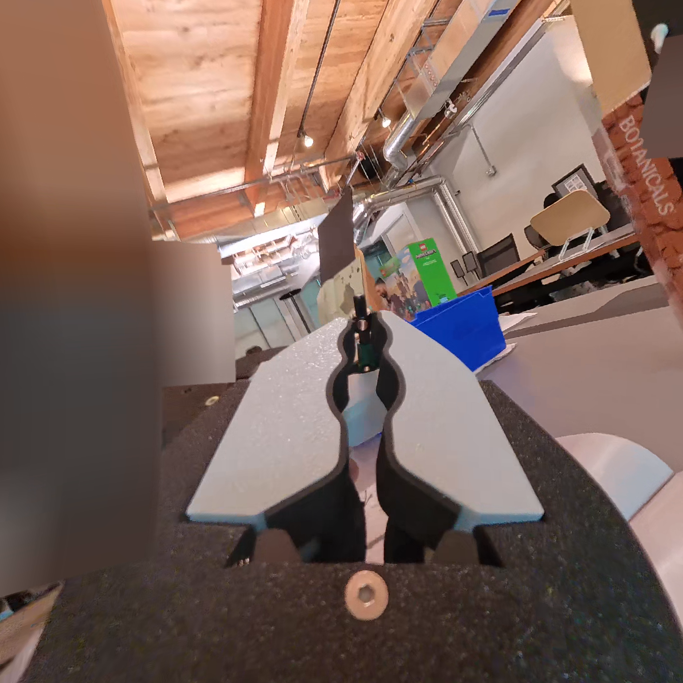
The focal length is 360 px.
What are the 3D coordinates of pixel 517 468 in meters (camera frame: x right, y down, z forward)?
(0.036, 0.026, 0.068)

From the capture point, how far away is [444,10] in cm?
372.3

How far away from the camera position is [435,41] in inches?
158.87

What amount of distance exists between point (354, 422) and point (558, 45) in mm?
5634

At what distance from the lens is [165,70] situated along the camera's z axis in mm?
3039

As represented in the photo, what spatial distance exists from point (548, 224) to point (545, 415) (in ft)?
6.435

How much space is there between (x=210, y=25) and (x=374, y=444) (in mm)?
3646

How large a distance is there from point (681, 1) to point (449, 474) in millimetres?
417

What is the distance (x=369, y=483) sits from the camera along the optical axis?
1.053 ft

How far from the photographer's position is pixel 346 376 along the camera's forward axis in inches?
4.00

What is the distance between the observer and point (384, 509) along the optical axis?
0.077 metres

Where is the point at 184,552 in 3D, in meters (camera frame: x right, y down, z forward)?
(-0.025, 0.034, 0.059)

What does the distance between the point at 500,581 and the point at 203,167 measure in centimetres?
512.2

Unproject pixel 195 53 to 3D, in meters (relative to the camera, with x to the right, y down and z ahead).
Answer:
(-1.129, -2.283, 3.027)

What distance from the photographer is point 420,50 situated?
157.02 inches

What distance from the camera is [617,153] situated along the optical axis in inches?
8.93

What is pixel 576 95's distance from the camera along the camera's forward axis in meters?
3.938

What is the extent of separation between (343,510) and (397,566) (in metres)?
0.028
